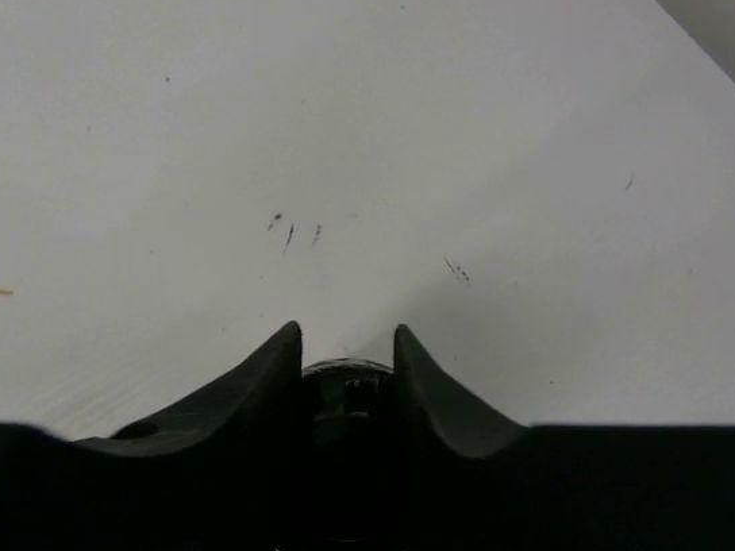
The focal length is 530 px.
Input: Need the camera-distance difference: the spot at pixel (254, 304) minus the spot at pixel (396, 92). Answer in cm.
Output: -4.5 centimetres
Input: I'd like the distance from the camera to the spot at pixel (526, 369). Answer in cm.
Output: 26.6 centimetres
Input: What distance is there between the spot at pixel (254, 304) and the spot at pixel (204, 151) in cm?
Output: 8.8 centimetres
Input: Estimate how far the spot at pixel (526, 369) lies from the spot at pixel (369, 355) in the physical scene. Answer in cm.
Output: 7.9 centimetres
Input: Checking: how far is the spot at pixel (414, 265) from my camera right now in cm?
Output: 27.6 centimetres
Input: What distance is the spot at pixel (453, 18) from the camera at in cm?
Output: 32.6 centimetres
